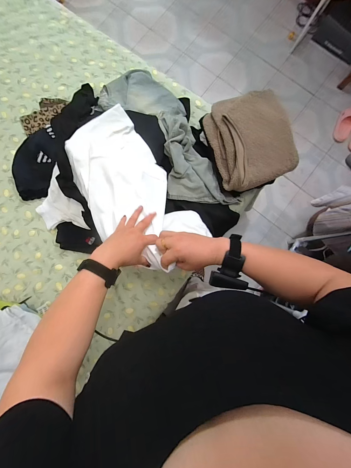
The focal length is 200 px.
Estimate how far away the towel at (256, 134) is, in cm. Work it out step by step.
Opposite edges: (234, 97), (264, 185)
Actual size: about 30.6 cm
Size in pixels = sqrt((264 - 234)^2 + (185 - 97)^2) = 93 px
Distance = focal length * actual size / size in pixels = 200 * 30.6 / 93 = 65.8 cm
